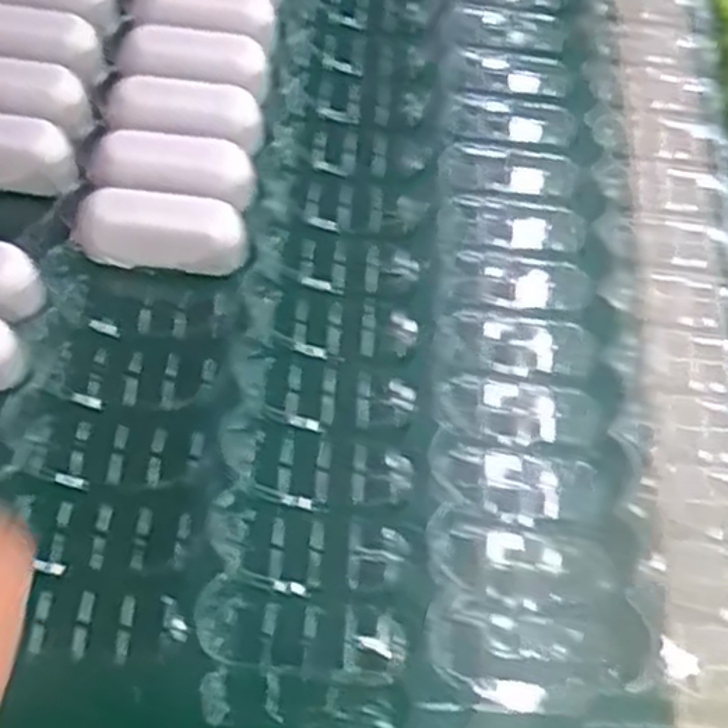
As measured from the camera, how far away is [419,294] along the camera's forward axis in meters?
0.392

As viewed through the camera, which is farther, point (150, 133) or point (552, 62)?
point (552, 62)

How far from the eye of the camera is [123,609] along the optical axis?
32.1 cm

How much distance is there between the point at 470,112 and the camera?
44.3 centimetres

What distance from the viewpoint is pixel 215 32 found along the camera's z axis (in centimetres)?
41.7

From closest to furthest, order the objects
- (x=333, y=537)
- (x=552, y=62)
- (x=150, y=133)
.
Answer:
(x=333, y=537)
(x=150, y=133)
(x=552, y=62)

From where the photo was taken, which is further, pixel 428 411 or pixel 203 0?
pixel 203 0

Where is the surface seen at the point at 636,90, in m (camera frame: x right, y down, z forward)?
(0.137, -0.138, 0.463)

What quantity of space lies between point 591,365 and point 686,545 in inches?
3.17

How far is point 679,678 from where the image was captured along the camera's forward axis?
330 millimetres

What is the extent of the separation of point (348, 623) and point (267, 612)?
2.8cm

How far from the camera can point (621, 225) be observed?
0.421 m

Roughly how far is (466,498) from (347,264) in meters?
0.113

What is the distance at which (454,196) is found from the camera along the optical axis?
0.419m

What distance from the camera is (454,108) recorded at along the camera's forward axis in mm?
441

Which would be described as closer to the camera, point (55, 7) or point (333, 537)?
point (333, 537)

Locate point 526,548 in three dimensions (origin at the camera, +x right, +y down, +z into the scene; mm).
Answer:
(61, 68, 349)

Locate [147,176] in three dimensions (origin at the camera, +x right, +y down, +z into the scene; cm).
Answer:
(-8.7, -7.6, 38.0)

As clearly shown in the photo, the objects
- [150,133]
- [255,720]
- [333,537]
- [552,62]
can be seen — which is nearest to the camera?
[255,720]

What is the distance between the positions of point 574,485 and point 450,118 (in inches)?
7.26

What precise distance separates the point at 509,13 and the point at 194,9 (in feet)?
0.538

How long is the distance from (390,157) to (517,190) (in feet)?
0.201

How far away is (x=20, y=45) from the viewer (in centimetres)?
40.7
